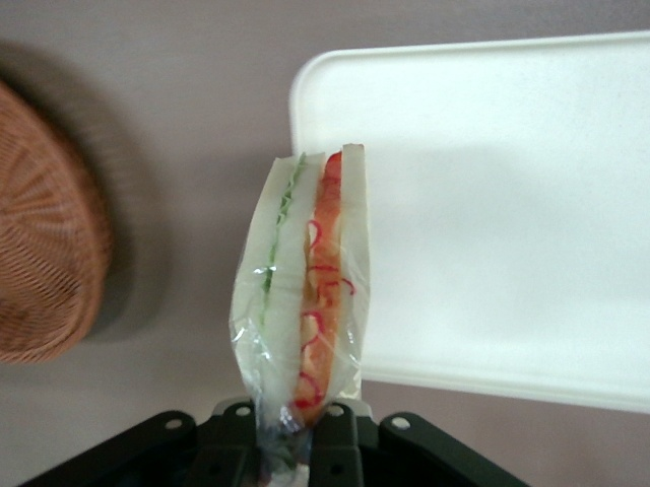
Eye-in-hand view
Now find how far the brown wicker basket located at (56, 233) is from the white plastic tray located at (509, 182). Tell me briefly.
Somewhere around 15.0 inches.
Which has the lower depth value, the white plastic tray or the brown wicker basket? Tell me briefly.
The white plastic tray is in front.
